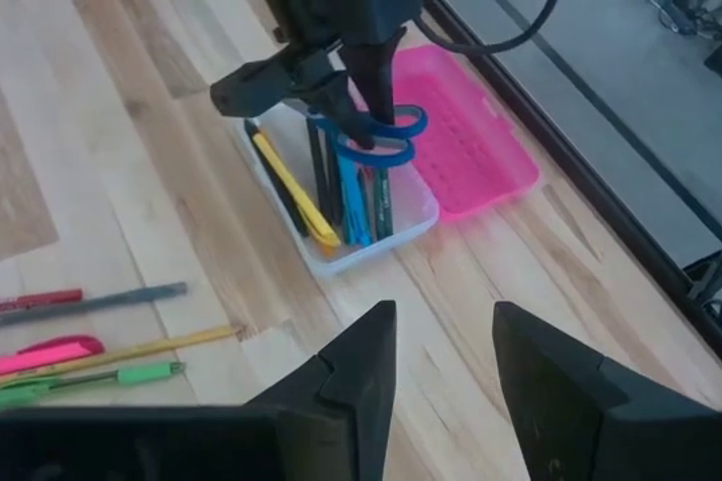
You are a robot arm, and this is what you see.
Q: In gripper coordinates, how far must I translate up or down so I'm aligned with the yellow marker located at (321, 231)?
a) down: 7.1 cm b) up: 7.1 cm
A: a
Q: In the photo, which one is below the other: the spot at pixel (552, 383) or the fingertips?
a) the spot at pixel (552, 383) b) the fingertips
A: a
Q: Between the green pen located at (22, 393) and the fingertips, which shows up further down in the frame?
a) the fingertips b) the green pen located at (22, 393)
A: b
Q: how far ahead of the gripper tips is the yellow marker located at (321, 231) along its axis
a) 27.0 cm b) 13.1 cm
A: a
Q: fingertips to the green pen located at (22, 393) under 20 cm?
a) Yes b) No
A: b
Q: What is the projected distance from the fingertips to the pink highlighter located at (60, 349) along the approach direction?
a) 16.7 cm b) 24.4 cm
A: a
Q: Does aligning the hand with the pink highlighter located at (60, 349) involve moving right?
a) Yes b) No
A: b
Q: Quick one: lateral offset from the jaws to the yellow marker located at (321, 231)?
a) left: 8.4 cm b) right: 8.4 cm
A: a
